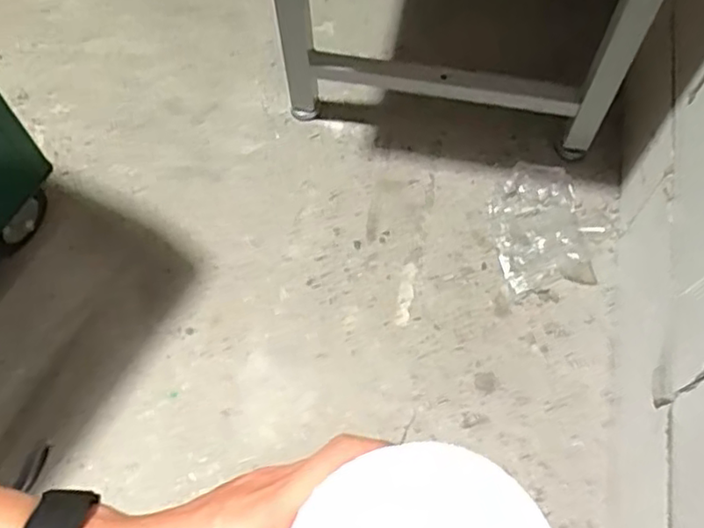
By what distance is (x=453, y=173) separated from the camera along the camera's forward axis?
3.361 ft

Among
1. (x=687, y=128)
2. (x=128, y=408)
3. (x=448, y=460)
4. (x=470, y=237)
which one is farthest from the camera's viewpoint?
(x=470, y=237)

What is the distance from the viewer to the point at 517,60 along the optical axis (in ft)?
4.314

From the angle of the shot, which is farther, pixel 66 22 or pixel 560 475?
pixel 66 22

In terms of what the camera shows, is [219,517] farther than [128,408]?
No

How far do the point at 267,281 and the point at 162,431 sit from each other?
236 mm

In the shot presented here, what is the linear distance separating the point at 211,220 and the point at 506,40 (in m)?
0.706

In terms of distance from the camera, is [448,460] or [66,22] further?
[66,22]

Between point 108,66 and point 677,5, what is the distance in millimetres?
805

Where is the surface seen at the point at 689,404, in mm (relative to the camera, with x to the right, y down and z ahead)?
(330, 138, 676)

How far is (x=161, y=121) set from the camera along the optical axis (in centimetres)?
101.5

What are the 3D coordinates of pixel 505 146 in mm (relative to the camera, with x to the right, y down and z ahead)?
(229, -177, 1034)

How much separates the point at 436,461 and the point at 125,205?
0.775m

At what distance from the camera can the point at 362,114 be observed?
1.039 metres

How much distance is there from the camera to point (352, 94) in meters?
1.021

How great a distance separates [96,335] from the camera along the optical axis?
92.4 cm

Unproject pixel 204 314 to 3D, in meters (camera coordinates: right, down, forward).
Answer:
(-0.198, 0.068, 0.927)

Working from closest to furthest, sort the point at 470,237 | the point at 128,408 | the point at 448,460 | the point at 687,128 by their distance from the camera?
the point at 448,460
the point at 687,128
the point at 128,408
the point at 470,237

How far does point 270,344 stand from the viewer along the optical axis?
0.912m

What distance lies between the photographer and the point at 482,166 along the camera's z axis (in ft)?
3.389

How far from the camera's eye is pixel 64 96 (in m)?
1.030

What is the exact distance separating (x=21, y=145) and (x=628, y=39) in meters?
0.781

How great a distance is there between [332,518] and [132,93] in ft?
2.834
